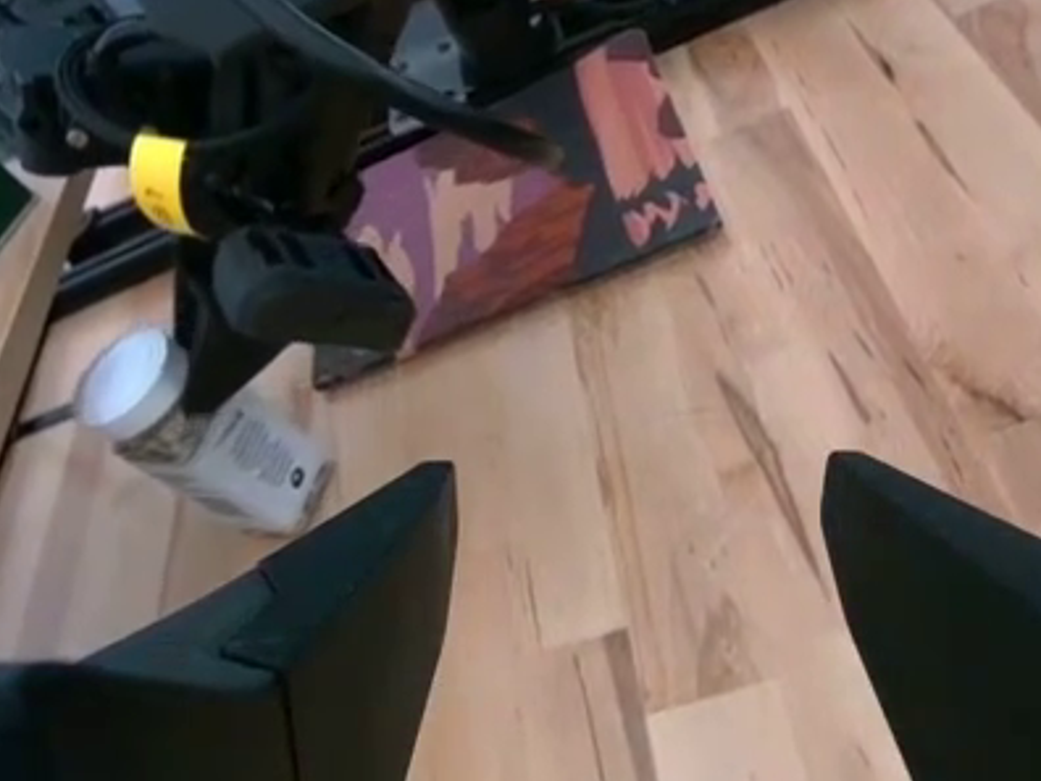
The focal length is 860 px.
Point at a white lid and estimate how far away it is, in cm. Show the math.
Location: (132, 382)
Opposite edges: (92, 426), (174, 345)
Span in pixels = √((174 - 92)² + (426 - 345)²) = 115 px
Physical span ≈ 4.1 cm
Distance from the camera = focal length · physical span / span in pixels = 860 · 4.1 / 115 = 30.7 cm
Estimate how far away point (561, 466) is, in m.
0.353
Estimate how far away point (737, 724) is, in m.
0.271
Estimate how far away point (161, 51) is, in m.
0.254
